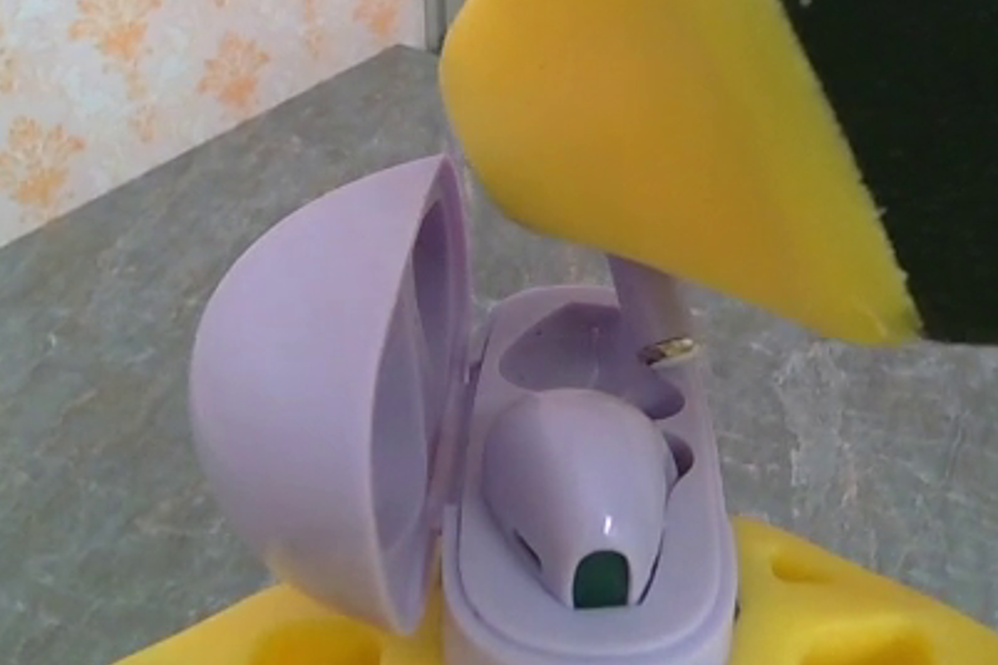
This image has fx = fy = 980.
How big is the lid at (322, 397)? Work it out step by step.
Physical span ≈ 3.1 cm
Edge pixels: (290, 582), (361, 178)
Apparent span = sqrt((361 - 290)^2 + (582 - 178)^2) = 410 px
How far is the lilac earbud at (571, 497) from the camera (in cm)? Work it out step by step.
Physical span ≈ 1.3 cm
Edge pixels: (549, 588), (598, 393)
Apparent span = sqrt((598 - 549)^2 + (588 - 393)^2) = 201 px
Distance = focal length * physical span / apparent span = 980 * 1.3 / 201 = 6.3 cm
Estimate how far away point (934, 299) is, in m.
0.050
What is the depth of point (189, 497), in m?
0.391
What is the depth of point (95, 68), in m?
0.542
